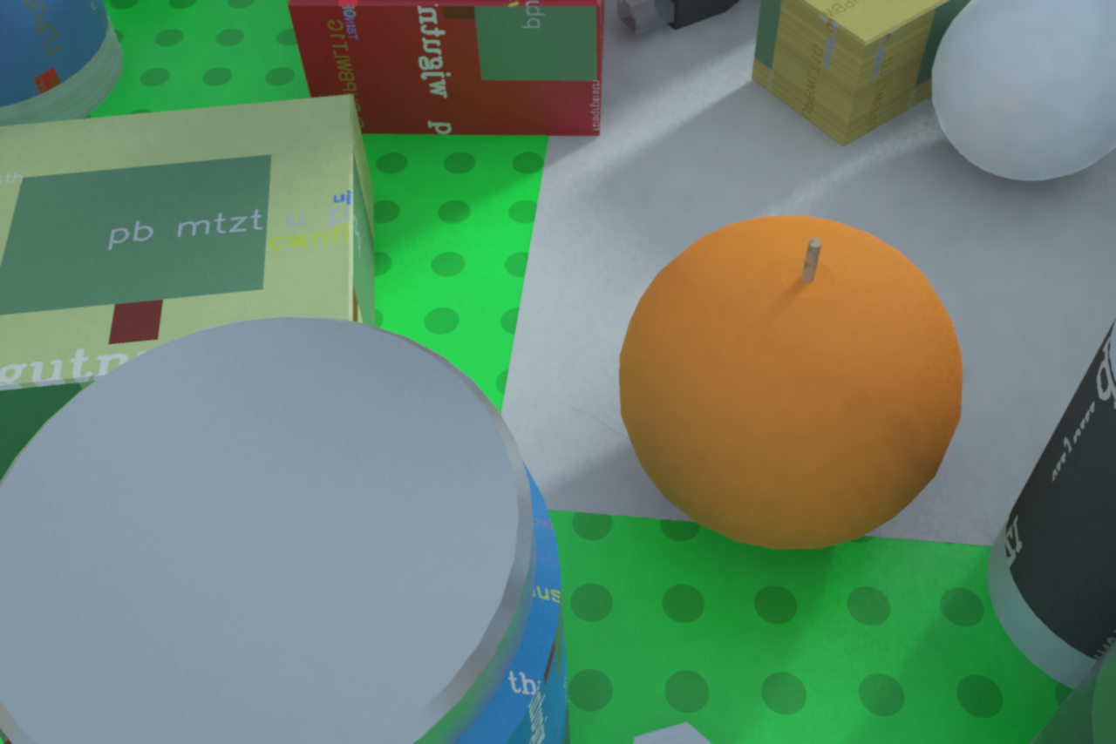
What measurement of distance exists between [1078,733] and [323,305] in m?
0.178

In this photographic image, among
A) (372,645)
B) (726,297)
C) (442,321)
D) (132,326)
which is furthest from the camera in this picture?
(442,321)

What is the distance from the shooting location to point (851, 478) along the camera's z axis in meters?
0.227

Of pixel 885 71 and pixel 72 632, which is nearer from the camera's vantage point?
pixel 72 632

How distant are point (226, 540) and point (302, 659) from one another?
2.3 cm

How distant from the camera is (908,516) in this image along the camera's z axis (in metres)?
0.276

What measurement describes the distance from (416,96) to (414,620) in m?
0.224

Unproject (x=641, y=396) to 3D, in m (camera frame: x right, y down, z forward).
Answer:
(0.017, 0.005, 0.243)

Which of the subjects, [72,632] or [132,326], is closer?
[72,632]

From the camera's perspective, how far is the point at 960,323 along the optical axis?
12.23 inches

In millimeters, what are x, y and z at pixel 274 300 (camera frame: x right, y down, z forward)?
(-66, -17, 273)

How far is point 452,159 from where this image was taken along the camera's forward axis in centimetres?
35.5

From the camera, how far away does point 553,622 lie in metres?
0.179

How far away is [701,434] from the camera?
0.231 meters

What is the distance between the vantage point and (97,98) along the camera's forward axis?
374 millimetres

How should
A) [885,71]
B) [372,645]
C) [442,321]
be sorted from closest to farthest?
[372,645], [442,321], [885,71]

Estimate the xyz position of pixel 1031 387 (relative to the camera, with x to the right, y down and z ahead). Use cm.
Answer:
(12.0, 0.4, 29.7)

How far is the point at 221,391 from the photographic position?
0.184 metres

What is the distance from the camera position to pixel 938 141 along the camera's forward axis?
1.160 ft

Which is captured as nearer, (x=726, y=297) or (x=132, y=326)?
(x=726, y=297)

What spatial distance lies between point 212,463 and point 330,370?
0.023m

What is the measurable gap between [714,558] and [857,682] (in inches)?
1.63

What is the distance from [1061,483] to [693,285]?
0.080 meters
